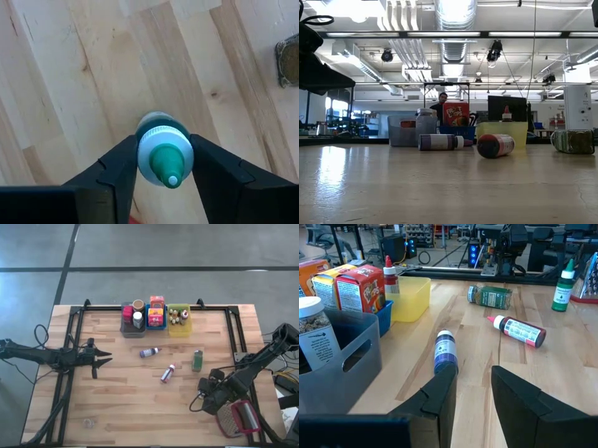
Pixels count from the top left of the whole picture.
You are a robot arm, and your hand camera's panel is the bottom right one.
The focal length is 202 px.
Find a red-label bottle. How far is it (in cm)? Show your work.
Pixel: (521, 330)
Endpoints: (489, 319), (544, 340)
Size in pixels = sqrt((544 - 489)**2 + (340 - 319)**2) = 59 px
Physical size ~ 12.3 cm
Distance = focal length * physical size / size in pixels = 202 * 12.3 / 59 = 42.1 cm
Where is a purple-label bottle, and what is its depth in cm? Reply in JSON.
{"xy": [445, 352], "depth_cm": 29.9}
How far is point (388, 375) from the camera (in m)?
0.326
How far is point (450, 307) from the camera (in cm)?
55.2
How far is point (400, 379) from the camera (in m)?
0.317
